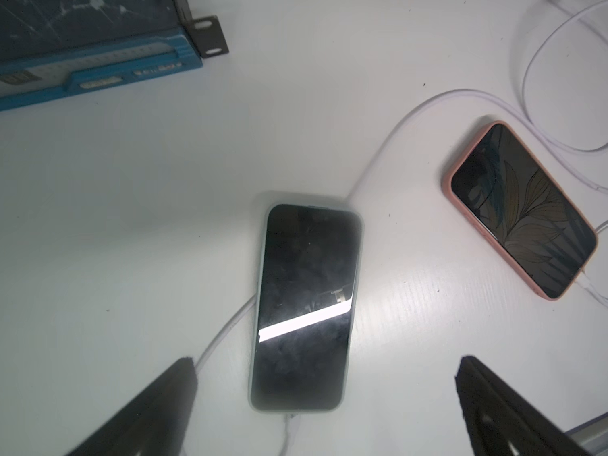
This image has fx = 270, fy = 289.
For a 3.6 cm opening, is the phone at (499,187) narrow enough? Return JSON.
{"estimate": false}
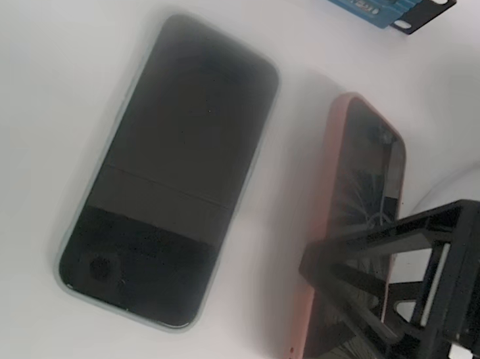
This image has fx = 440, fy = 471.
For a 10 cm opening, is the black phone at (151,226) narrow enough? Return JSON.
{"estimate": true}
